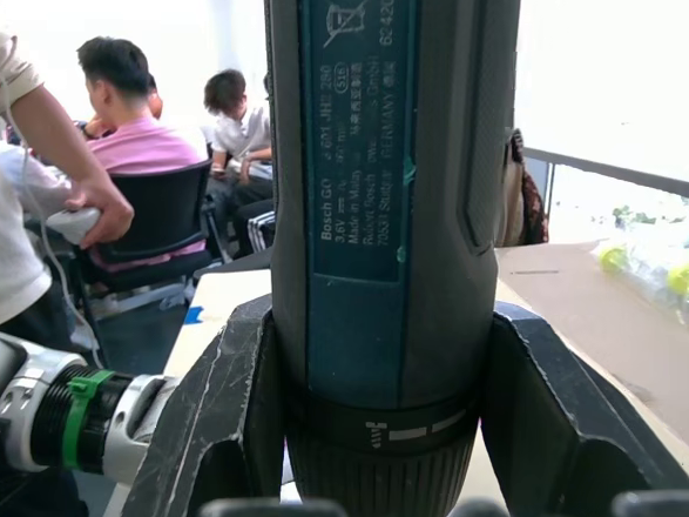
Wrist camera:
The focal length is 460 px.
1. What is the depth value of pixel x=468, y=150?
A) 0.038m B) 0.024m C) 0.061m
C
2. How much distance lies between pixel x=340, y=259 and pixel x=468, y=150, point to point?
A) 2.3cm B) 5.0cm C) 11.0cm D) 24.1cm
A
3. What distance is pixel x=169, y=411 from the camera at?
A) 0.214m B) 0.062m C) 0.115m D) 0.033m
B
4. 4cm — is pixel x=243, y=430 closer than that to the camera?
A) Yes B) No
B
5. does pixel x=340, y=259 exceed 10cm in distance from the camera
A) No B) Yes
A
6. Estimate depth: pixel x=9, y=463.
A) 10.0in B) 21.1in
A
